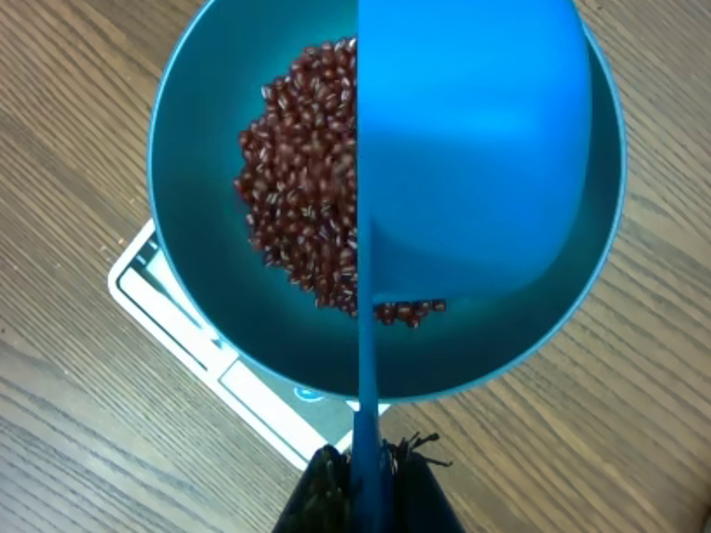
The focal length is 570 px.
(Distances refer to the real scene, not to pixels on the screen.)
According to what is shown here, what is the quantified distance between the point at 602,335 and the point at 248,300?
0.18m

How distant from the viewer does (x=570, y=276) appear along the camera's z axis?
7.89 inches

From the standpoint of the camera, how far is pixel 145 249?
295 mm

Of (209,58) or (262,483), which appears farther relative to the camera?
(262,483)

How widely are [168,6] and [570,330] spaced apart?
273 millimetres

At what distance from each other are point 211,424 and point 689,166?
0.948ft

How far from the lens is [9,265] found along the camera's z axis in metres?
0.32

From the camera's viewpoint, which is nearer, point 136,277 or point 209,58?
point 209,58

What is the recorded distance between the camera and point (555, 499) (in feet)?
0.98

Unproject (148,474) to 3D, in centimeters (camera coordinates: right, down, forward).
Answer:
(-11.5, 11.6, 31.9)

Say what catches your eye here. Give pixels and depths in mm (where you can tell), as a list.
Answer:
- bowl [190,138]: 221 mm
- beans [300,164]: 244 mm
- scoop [469,122]

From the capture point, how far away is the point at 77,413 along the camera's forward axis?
321mm

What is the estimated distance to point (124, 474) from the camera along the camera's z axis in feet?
1.05

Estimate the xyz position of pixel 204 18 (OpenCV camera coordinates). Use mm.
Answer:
(-52, -86, 199)

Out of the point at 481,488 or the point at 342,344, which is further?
the point at 481,488

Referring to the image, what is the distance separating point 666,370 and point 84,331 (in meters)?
0.32

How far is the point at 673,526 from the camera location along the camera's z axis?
0.29 meters

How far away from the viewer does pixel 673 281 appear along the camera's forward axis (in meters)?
0.29
